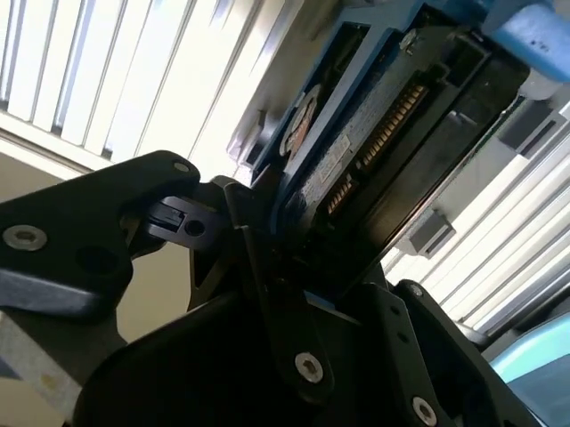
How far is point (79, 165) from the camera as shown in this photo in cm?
29.7

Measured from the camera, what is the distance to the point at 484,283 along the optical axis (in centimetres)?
36.4

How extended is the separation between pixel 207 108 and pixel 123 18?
0.080 meters

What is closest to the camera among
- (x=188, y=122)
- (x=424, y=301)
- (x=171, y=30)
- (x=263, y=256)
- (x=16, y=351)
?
(x=16, y=351)

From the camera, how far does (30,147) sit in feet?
0.947

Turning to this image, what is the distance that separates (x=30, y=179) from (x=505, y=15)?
35.1 cm

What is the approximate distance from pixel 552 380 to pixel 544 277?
0.402ft

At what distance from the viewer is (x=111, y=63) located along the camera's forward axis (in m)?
0.254

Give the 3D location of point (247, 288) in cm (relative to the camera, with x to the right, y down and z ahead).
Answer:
(-0.9, 1.6, 7.9)

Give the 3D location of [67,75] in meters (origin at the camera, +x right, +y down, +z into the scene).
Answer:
(-0.162, -0.105, 0.258)

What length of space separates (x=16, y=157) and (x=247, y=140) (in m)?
0.195

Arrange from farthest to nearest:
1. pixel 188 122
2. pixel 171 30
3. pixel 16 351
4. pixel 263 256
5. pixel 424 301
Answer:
pixel 188 122
pixel 171 30
pixel 424 301
pixel 263 256
pixel 16 351

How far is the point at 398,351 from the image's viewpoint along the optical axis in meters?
0.079

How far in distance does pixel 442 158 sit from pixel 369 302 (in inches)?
1.64

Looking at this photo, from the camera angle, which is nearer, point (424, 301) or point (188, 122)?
point (424, 301)

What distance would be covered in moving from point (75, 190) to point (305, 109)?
4.22 inches

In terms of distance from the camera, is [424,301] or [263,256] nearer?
[263,256]

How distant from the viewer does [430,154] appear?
0.084 metres

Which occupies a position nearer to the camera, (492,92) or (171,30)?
(492,92)

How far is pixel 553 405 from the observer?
41.2cm

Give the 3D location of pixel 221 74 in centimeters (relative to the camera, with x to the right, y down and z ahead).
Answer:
(-4.8, -10.5, 25.8)

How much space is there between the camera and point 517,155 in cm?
29.3

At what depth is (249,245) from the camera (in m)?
0.087
